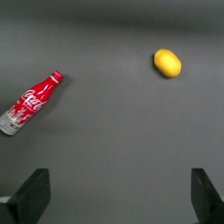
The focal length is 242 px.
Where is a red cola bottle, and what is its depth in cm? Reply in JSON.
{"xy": [28, 103], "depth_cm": 57.2}
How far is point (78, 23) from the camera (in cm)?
64.8
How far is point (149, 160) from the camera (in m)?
0.65
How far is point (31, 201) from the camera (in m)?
0.12
